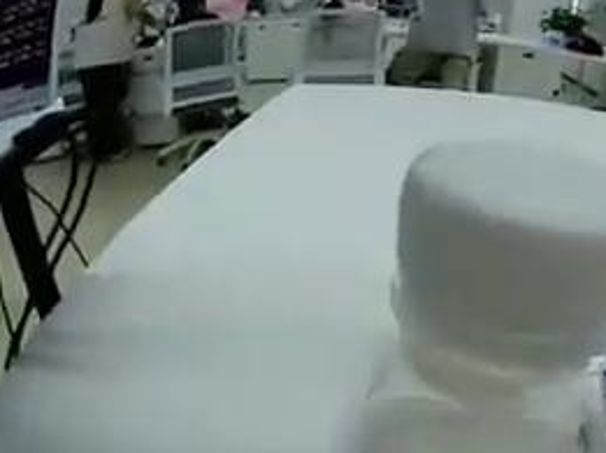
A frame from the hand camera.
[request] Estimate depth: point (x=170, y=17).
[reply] 2.92 metres.
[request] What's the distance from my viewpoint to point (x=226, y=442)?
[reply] 0.24 metres.
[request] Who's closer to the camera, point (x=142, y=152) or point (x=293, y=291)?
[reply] Point (x=293, y=291).
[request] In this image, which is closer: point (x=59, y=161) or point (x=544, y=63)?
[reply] Point (x=544, y=63).
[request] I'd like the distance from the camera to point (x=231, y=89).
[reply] 2.99 metres.
